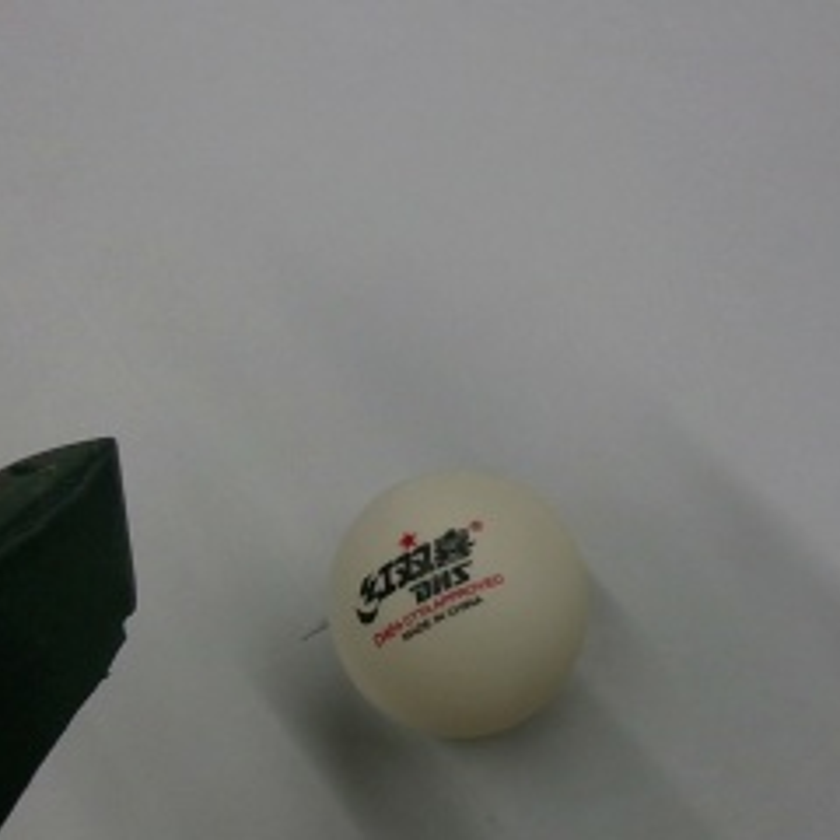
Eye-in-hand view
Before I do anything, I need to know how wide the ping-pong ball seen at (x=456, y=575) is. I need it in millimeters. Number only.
35
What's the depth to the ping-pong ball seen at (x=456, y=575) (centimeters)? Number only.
9.8
